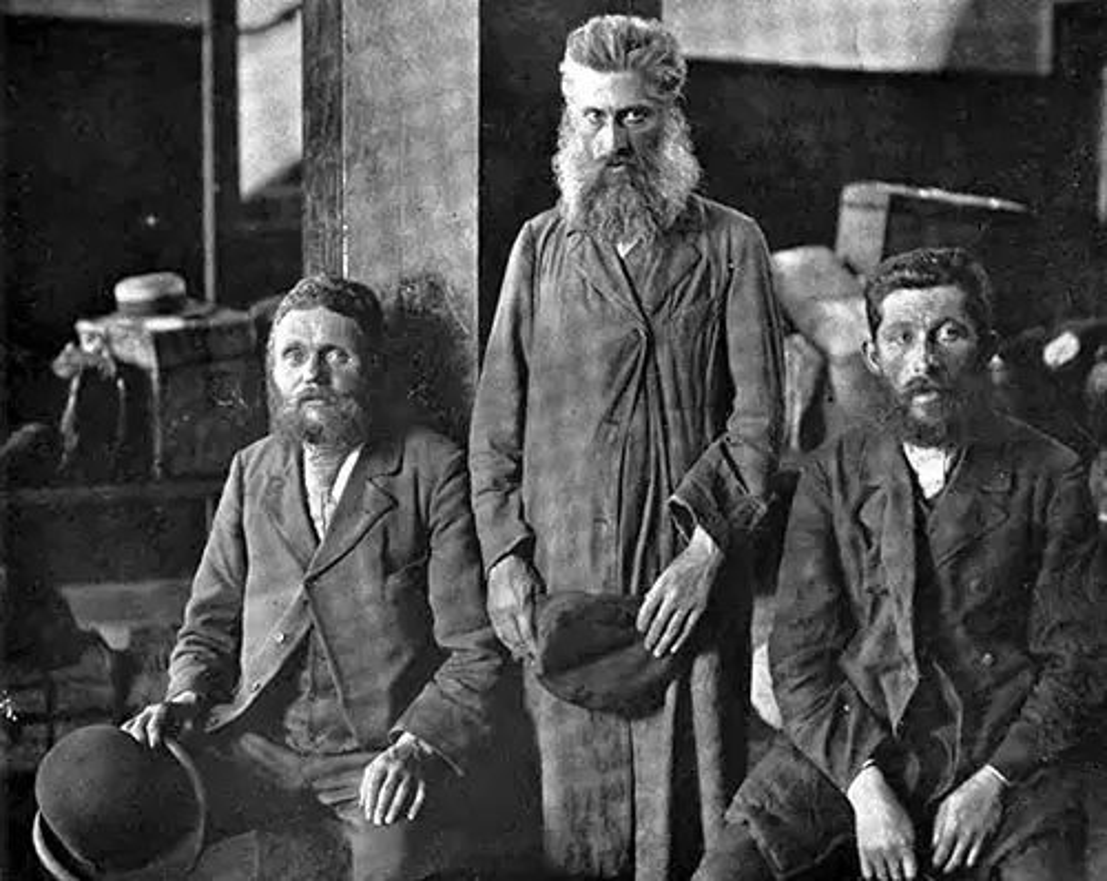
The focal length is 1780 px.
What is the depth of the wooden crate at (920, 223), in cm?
361.1
